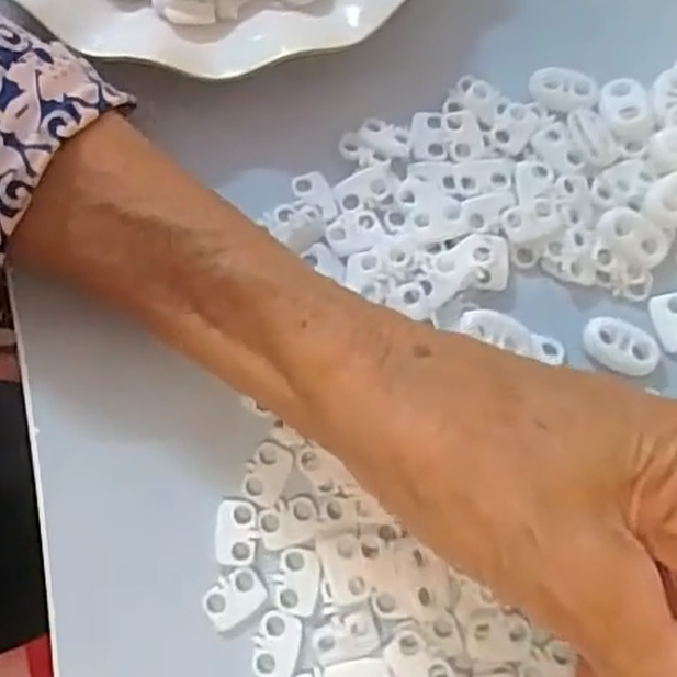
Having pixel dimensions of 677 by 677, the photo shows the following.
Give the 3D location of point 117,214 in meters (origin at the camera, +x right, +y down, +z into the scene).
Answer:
(-0.060, -0.034, 0.221)

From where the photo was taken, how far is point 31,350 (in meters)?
0.253

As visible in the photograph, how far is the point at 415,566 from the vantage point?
0.843 ft

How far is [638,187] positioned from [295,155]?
11.0 cm

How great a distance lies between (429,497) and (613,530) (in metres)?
0.037

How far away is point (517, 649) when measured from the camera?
26.0cm

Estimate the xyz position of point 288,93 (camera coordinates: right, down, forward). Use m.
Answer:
(-0.018, -0.082, 0.278)

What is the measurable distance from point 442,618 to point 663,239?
0.136m

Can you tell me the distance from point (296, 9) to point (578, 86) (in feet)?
0.324

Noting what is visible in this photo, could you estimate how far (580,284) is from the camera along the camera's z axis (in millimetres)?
290

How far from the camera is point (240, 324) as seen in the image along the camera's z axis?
0.218 meters

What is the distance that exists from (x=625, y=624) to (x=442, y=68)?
0.604 feet

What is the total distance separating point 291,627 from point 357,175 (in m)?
0.142

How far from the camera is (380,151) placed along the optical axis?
0.945ft

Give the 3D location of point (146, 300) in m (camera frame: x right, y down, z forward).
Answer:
(-0.053, -0.011, 0.226)

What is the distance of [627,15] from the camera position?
33.0 centimetres

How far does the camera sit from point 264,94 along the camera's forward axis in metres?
0.277

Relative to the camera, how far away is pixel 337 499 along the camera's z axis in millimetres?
261
